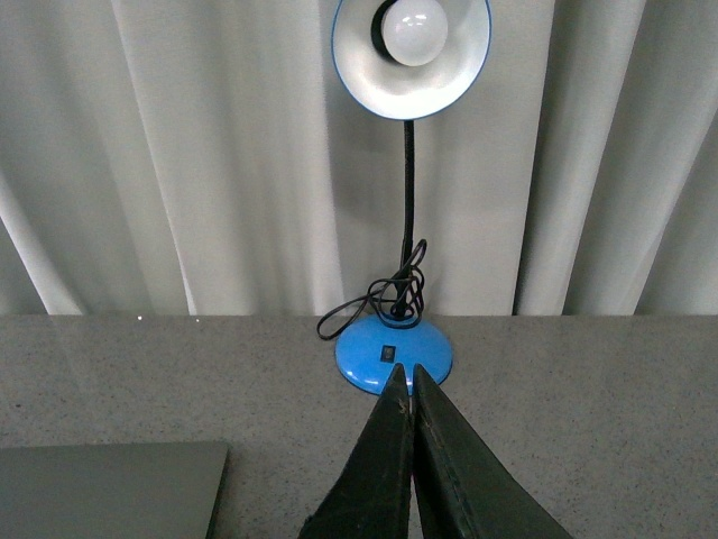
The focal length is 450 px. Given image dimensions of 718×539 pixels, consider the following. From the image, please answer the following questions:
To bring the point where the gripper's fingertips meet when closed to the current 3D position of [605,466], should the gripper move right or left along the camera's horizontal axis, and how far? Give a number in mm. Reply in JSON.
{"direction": "right", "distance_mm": 218}

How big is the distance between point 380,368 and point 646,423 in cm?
27.5

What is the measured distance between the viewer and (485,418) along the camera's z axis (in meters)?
0.456

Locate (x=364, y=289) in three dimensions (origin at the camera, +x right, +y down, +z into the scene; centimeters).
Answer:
(0.6, 1.9, 59.7)

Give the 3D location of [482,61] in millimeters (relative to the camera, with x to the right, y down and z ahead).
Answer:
(90, -156, 324)

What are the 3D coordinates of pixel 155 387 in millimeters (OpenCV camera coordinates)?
(-225, 124, 489)

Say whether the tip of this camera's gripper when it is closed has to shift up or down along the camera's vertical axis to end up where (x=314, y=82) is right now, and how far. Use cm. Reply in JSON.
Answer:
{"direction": "up", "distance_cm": 21.4}

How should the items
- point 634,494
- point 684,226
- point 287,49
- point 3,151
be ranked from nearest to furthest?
point 634,494 < point 287,49 < point 3,151 < point 684,226

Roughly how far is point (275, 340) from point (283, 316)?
2.04 inches

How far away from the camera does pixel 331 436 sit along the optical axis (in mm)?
436

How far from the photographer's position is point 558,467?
40.6cm

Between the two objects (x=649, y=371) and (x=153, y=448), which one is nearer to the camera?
(x=153, y=448)

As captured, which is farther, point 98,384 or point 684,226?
point 684,226

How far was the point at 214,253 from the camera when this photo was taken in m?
0.554

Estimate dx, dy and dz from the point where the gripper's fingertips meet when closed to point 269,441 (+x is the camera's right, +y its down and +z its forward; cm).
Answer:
(-9.5, 13.8, 32.9)

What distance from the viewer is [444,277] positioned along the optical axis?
1.894 ft

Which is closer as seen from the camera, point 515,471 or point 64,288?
point 515,471

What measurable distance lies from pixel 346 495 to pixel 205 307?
57.2 centimetres

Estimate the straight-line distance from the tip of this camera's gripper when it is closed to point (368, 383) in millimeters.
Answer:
393

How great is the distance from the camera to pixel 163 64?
432 mm

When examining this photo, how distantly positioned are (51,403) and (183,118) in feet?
1.091

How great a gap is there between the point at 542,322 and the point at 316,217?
327 mm

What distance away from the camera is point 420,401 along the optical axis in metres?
0.084

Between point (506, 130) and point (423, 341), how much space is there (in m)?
0.248

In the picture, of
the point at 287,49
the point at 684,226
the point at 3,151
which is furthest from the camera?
the point at 684,226

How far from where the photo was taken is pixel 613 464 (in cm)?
40.9

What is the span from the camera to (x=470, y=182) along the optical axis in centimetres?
50.3
